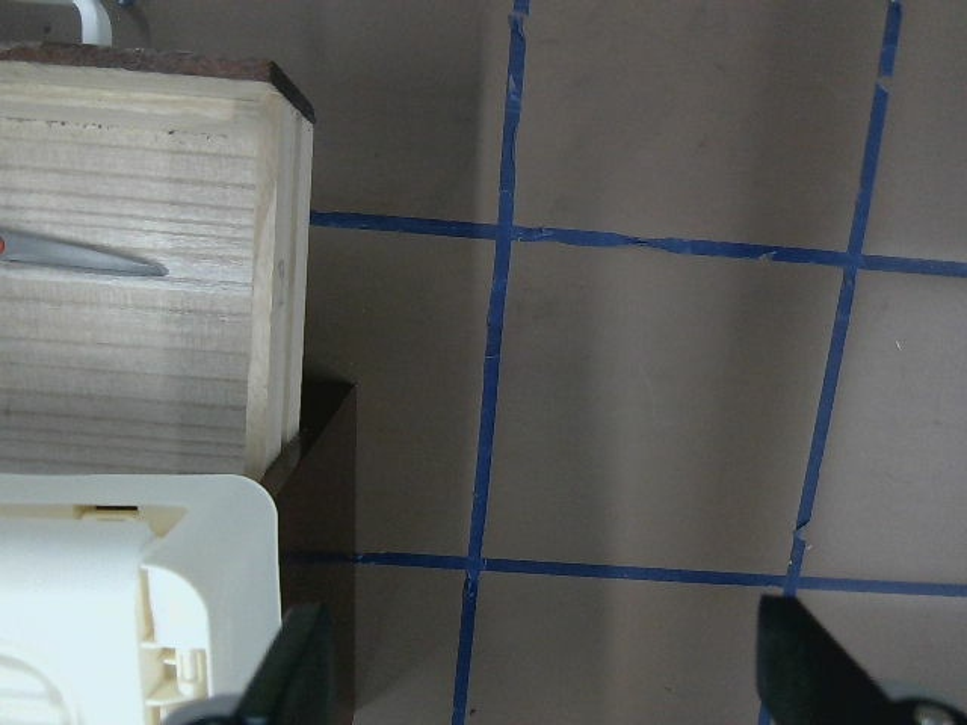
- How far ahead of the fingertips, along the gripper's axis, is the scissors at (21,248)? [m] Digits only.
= 0.192
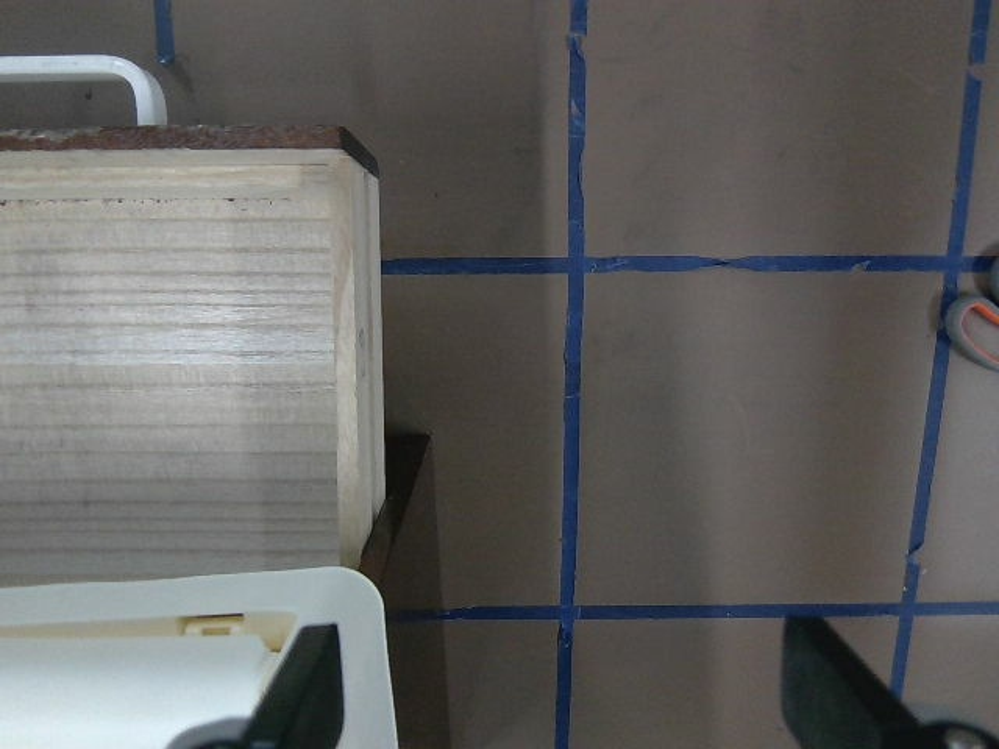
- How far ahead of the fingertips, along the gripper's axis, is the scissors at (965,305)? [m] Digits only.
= 0.302
